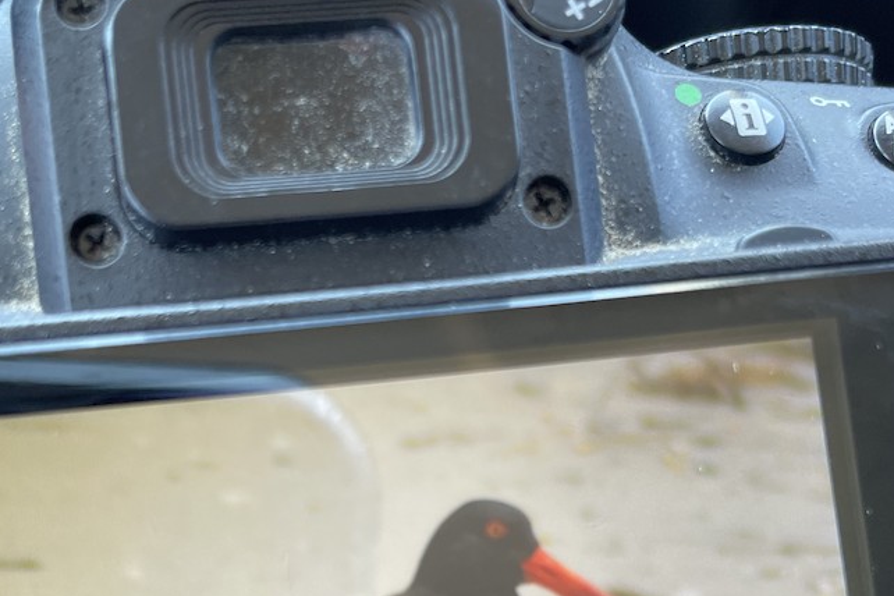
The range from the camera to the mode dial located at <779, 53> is 6.2 in.
